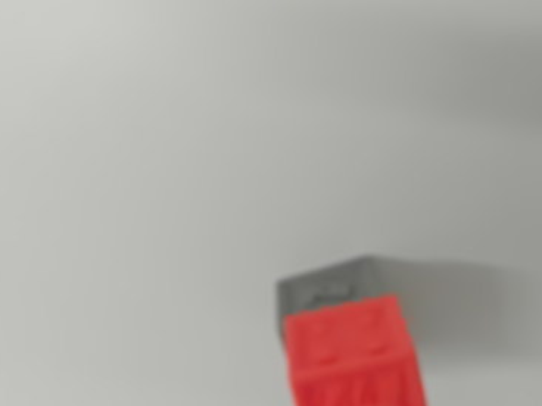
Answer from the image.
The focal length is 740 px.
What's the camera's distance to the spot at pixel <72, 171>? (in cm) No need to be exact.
about 39 cm
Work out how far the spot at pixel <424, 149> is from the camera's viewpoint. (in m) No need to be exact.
about 0.39 m
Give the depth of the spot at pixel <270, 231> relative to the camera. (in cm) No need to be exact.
about 40 cm
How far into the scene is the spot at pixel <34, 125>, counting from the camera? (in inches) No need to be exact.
about 15 in
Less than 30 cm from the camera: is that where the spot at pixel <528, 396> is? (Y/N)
N
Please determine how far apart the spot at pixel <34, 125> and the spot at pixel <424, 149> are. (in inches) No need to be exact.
about 8 in
